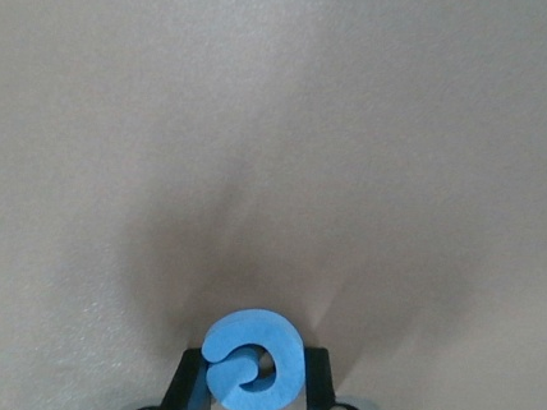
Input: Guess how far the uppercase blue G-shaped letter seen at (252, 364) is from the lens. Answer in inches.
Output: About 6 in.
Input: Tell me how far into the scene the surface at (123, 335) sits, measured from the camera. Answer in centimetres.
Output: About 16 cm.
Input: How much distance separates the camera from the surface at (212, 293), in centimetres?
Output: About 16 cm.
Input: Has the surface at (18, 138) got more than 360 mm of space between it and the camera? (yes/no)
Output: No.
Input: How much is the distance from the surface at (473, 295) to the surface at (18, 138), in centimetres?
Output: About 15 cm.
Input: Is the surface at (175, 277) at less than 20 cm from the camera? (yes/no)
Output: Yes.
